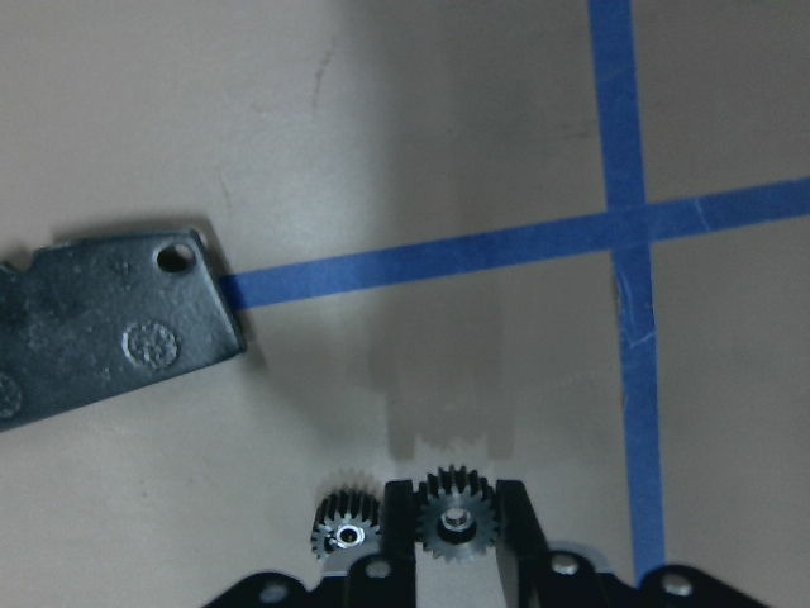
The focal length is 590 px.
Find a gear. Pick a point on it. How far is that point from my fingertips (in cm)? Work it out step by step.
Where the fingertips would meet: at (453, 516), depth ≈ 16.0 cm
Gear: at (457, 525), depth ≈ 15.3 cm
Forward = object depth - fingertip depth = 15.3 - 16.0 = -0.7 cm
Right of the fingertips ≈ 0.0 cm
Down from the fingertips ≈ -0.1 cm
Distance = √(forward² + right² + down²) = √((-0.7)² + 0.0² + (-0.1)²) = 0.7 cm
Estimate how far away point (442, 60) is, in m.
0.139
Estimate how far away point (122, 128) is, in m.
0.142
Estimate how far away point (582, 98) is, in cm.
14.2
